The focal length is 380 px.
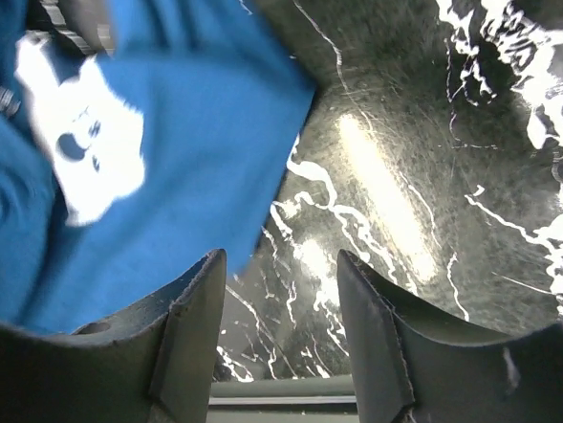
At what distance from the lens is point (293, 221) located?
0.911ft

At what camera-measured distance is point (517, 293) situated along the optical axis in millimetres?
220

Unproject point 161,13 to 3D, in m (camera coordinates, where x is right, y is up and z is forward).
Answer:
(-0.076, 0.124, 0.234)

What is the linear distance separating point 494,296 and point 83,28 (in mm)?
357

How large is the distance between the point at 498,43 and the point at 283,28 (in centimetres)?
11.5

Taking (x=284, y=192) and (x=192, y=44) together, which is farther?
(x=284, y=192)

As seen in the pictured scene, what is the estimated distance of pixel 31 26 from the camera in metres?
0.324

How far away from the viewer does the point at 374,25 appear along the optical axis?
0.196 m

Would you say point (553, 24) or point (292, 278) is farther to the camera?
point (292, 278)

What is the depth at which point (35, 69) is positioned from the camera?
30.7 cm

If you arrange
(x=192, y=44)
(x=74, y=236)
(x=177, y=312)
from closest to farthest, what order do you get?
(x=177, y=312), (x=192, y=44), (x=74, y=236)

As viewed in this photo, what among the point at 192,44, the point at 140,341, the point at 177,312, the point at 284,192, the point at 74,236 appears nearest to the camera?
the point at 140,341

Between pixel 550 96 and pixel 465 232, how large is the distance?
0.083 meters

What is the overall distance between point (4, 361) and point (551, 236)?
236 millimetres

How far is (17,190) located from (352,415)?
36.3 centimetres

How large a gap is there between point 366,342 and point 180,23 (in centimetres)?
22.1

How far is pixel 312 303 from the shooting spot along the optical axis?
11.99 inches

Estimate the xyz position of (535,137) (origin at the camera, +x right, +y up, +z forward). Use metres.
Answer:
(0.126, 0.037, 0.182)

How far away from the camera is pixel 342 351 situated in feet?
1.022

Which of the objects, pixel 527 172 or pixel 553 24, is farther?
pixel 527 172

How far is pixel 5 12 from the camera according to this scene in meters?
0.308

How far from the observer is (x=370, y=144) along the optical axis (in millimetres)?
224

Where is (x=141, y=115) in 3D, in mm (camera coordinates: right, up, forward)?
(-96, 66, 257)
